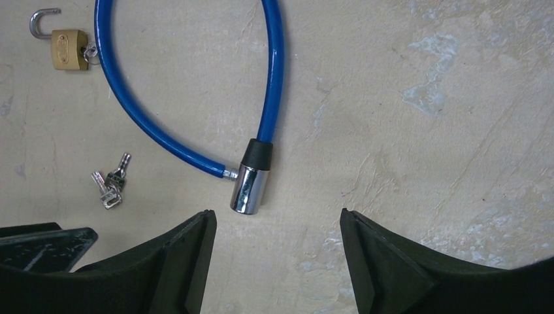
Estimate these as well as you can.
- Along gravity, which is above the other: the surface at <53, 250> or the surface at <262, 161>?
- The surface at <53, 250>
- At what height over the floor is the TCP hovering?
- 4 inches
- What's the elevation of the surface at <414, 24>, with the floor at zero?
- 0 inches
